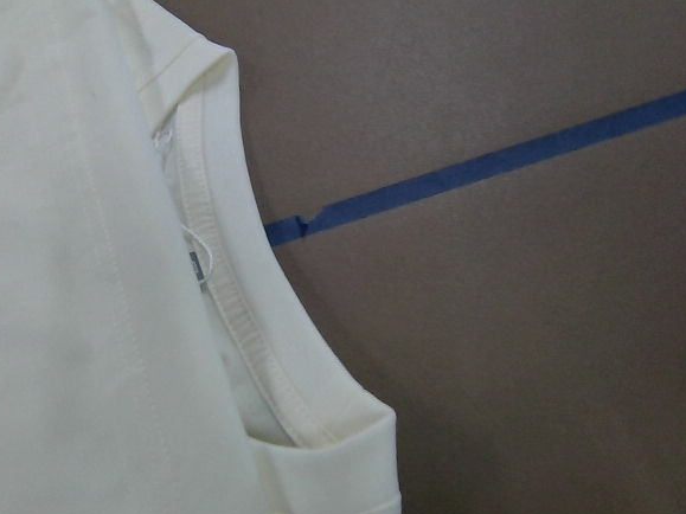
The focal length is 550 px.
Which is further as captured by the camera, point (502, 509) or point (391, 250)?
point (391, 250)

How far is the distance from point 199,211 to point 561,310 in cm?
13.8

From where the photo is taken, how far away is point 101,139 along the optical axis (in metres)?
0.218

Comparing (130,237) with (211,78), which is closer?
(130,237)

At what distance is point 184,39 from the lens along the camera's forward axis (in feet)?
0.766

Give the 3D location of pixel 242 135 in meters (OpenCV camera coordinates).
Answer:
(-0.043, -0.052, 0.235)

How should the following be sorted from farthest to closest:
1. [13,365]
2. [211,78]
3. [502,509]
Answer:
[211,78], [13,365], [502,509]

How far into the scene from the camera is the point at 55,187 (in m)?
0.218

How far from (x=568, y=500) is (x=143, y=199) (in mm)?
180

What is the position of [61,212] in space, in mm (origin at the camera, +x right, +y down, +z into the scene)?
(-111, -18, 214)

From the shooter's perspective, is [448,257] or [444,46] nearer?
[448,257]

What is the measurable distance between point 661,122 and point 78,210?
0.230 metres

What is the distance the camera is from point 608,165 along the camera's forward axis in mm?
212

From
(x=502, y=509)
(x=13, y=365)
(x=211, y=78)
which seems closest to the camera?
(x=502, y=509)

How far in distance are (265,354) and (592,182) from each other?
0.138 metres

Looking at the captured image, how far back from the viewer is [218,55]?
229mm

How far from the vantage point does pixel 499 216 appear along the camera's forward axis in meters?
0.209

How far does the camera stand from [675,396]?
0.593 feet

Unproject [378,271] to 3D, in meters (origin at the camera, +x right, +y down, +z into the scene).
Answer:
(0.013, 0.005, 0.203)

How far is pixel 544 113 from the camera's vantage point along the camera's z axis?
22.3cm

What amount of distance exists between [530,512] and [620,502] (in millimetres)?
28

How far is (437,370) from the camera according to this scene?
0.619 ft

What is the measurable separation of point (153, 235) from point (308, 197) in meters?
0.061
